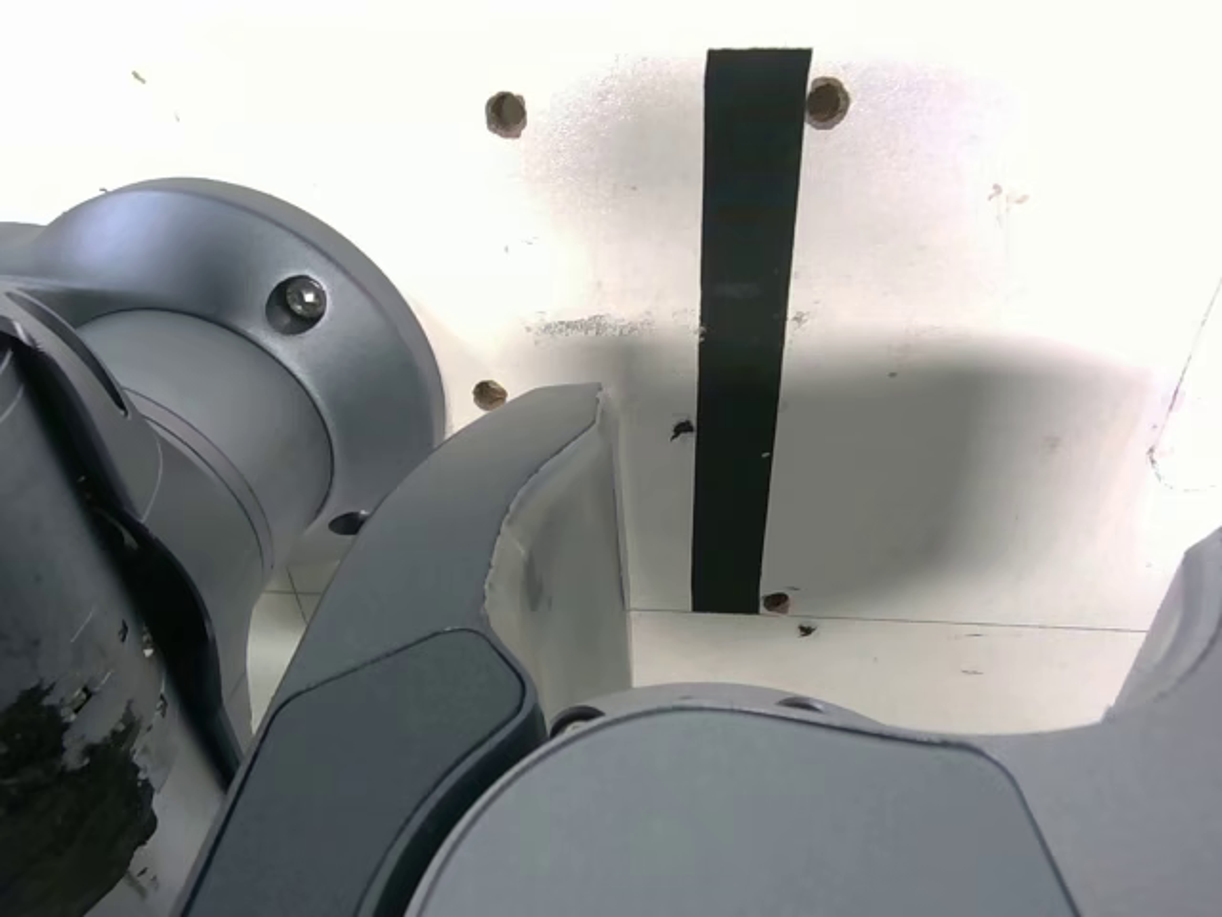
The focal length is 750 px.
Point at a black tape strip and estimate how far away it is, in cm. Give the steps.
Pixel: (751, 325)
Opposite edges: (699, 329), (785, 331)
Size in the image = sqrt((785 - 699)^2 + (331 - 329)^2) = 86 px
Physical size: about 2.0 cm
Depth = focal length * physical size / size in the image = 750 * 2.0 / 86 = 17.4 cm
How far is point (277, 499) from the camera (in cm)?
16.4
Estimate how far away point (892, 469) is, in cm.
19.3
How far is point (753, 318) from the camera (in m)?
0.174
